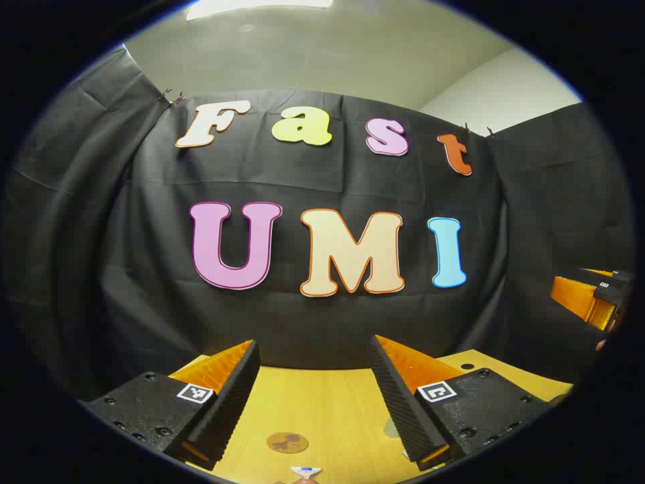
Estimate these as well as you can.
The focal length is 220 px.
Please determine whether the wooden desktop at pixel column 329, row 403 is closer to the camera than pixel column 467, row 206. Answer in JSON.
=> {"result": true}
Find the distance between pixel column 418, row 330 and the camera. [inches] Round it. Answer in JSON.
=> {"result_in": 26}
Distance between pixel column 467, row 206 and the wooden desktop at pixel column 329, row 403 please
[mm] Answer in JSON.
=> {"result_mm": 947}
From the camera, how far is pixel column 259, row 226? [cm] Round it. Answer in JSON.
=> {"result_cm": 64}
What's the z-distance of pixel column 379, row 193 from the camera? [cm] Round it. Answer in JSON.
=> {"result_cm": 72}
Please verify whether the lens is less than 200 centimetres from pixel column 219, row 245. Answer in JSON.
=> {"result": true}
